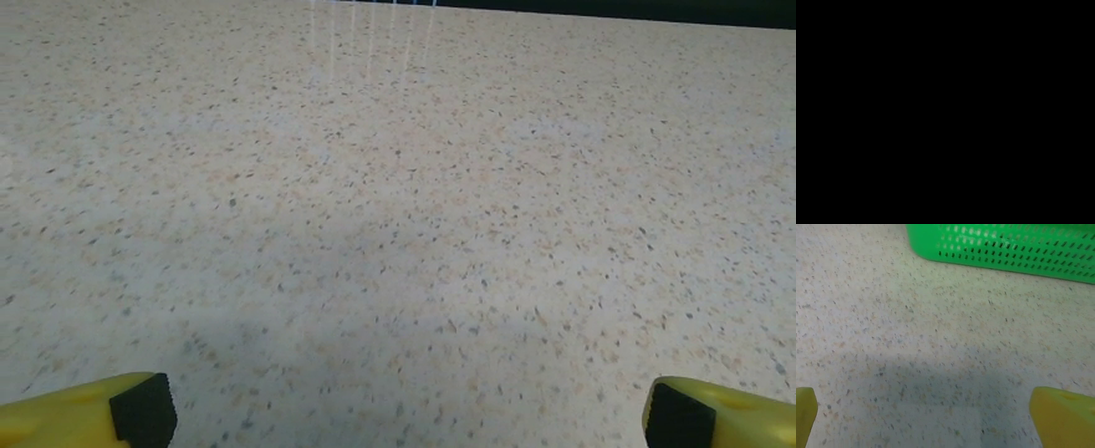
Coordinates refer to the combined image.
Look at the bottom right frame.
- Estimate the straight-line distance from the gripper tips to the basket at (1006, 233).
- 17.5 centimeters
